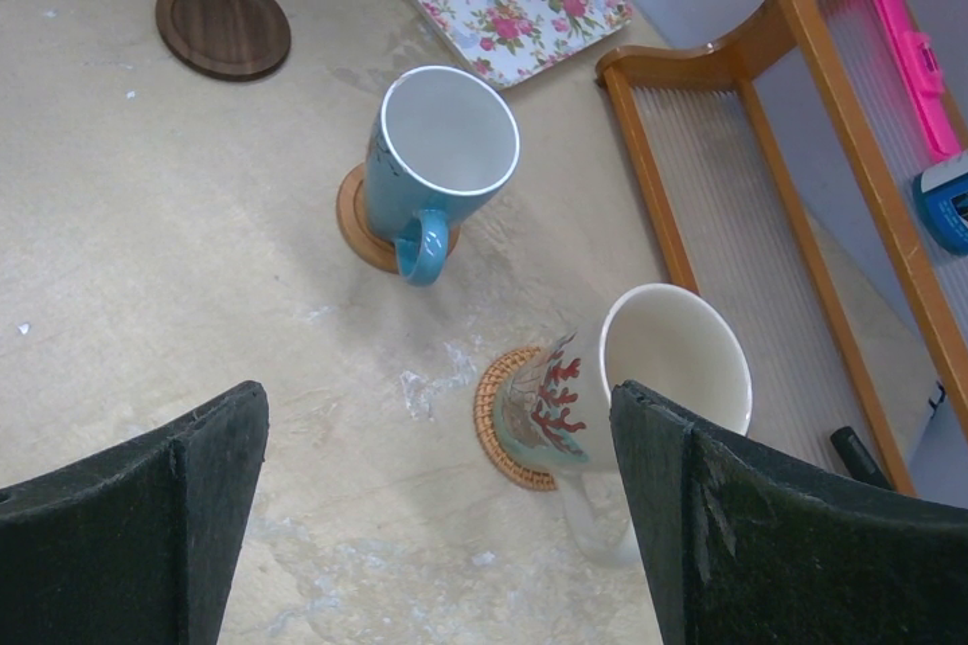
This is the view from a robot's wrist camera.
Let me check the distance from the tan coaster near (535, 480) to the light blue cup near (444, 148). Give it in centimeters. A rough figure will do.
I'd say 22 centimeters.
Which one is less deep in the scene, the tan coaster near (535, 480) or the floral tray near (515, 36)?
The tan coaster.
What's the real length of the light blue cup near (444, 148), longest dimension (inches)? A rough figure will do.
About 4 inches.
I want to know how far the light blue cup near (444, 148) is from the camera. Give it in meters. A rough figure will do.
Depth: 0.36 meters.
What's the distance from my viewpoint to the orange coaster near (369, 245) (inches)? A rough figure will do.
It's 16 inches away.
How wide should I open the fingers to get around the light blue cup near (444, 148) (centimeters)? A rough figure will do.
It's about 7 centimeters across.
